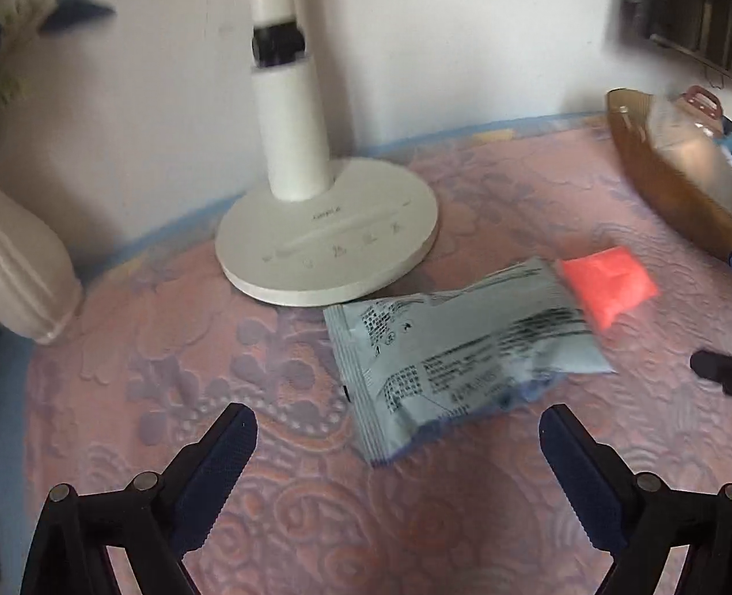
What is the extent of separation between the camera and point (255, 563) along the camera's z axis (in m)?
0.12

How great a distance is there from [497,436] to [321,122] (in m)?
0.22

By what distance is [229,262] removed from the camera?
0.21m

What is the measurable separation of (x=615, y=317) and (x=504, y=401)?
0.10 meters

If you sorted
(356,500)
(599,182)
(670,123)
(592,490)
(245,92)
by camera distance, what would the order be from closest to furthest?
1. (592,490)
2. (356,500)
3. (670,123)
4. (245,92)
5. (599,182)

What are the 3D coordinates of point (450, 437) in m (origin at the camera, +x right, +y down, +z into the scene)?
(0.039, 0.065, 0.153)

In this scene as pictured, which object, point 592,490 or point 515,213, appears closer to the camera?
point 592,490

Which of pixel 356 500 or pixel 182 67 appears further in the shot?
pixel 182 67

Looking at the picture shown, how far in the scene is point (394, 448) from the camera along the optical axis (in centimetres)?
13.8

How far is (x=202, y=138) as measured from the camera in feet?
0.83

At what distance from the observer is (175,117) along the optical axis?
23.0 centimetres

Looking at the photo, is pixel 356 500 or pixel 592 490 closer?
pixel 592 490

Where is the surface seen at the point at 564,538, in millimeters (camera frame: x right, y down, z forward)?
(87, 109, 114)

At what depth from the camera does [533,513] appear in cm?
12.5

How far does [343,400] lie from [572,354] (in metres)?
0.11

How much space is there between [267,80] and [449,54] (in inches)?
7.87

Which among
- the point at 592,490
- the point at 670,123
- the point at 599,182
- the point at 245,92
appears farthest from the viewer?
the point at 599,182

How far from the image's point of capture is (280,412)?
0.17 metres

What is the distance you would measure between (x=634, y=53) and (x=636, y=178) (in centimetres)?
35.0

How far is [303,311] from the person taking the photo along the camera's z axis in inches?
7.94

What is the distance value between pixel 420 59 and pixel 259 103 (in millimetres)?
172

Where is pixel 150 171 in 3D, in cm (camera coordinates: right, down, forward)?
(-18.8, -10.8, 25.1)

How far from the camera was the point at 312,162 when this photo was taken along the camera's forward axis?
0.24m
